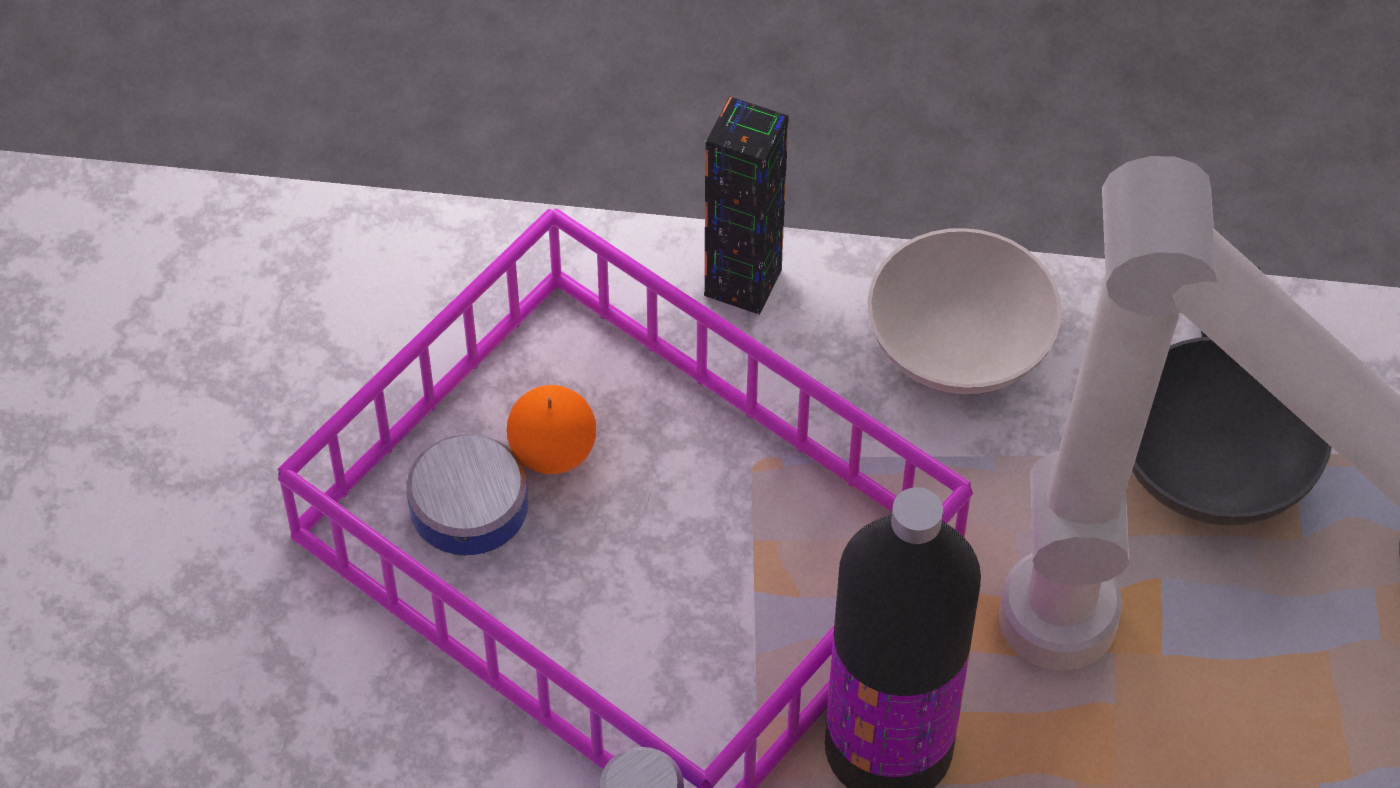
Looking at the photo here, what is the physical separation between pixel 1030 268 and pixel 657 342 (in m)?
0.282

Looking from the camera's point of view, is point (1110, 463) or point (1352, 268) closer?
point (1110, 463)

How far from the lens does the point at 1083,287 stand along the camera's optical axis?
7.501 feet

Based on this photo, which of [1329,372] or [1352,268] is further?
[1352,268]

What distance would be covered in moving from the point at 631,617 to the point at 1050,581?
298 millimetres

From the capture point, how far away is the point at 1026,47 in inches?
138.24

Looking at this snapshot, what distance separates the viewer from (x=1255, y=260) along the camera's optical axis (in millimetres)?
3346

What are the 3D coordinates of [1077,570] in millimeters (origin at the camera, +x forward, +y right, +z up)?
(2002, 248, -116)

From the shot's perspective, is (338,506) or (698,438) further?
(698,438)

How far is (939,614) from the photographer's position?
185.3 cm

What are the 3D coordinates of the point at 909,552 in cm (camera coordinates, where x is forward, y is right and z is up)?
(182.8, 12.6, -9.5)

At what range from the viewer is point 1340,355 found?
5.684 feet

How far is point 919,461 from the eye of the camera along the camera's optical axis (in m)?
2.095

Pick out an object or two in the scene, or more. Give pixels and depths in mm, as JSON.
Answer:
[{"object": "bottle", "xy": [900, 647], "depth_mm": 1870}]

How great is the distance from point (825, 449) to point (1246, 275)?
52.3cm

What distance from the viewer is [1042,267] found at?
7.355 feet

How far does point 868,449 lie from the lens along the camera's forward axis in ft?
7.240

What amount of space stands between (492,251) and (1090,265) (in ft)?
1.483
